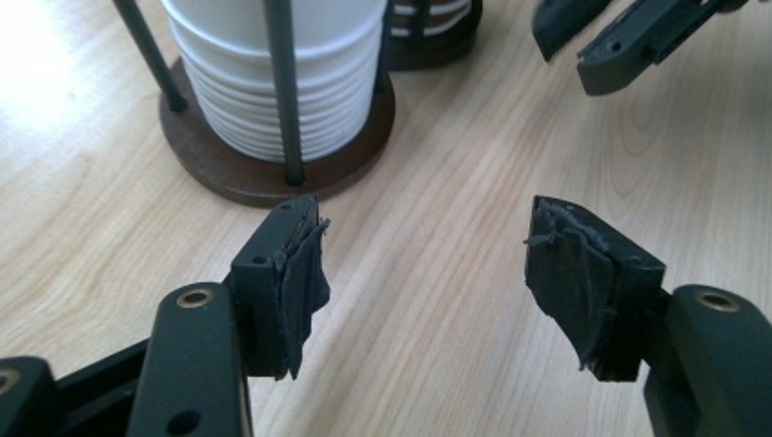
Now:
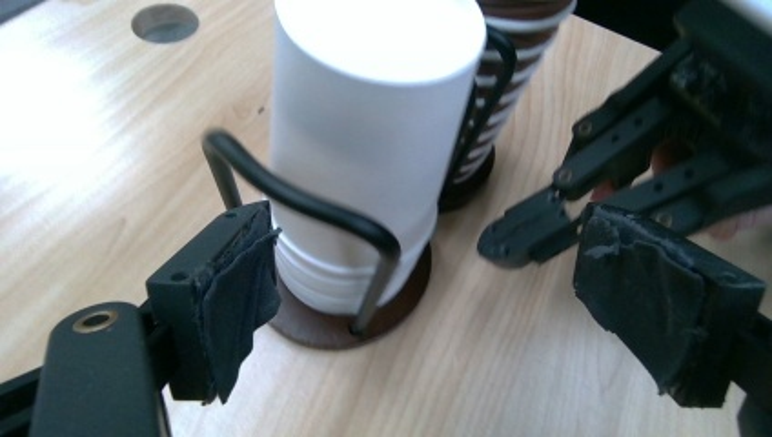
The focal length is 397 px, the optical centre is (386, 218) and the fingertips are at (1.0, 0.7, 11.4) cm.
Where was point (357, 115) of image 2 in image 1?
out of view
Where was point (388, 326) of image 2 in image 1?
[336, 179]
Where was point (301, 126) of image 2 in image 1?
out of view
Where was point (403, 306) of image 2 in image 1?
[356, 159]
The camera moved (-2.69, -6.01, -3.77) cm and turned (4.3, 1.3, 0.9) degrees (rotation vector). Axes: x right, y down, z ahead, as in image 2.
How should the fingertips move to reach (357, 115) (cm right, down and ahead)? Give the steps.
Same point in image 1: out of view, so can't triangulate
Depth by eye ~ 10.7 cm
Right of the camera = (x - centre x) * depth / focal length = (357 - 386) * 10.7 / 397 = -0.8 cm
Down from the camera = (y - centre y) * depth / focal length = (115 - 218) * 10.7 / 397 = -2.8 cm
From the fingertips = (right, down, depth) - fingertips = (-0.8, -2.8, 10.7) - (1.0, 0.7, 11.4) = (-1.8, -3.5, -0.7) cm
Between the fingers? no
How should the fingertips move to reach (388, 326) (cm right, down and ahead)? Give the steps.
Same point in image 1: (336, 179)
Lens distortion: small
Without the rotation = (336, 179) rotated by (-4.3, -1.3, -0.9) degrees = (327, 210)
Parallax in y = 210 - 326 = -116 px
Pixels from centre = 210 - 218 = -8 px
Depth = (focal length * move down - pixels from centre * move ahead) / parallax = (397 * (-6.01) - (-8) * (-3.77)) / (-116) = (-2385.97 - 30.16) / (-116) = -2416.13 / (-116) = 20.8 cm
Right of the camera = (x - centre x) * depth / focal length = (388 - 386) * 20.8 / 397 = 0.1 cm
Down from the camera = (y - centre y) * depth / focal length = (326 - 218) * 20.8 / 397 = 5.7 cm
From the fingertips = (right, down, depth) - fingertips = (0.1, 5.7, 20.8) - (1.0, 0.7, 11.4) = (-0.9, 5.0, 9.4) cm
Between the fingers? no
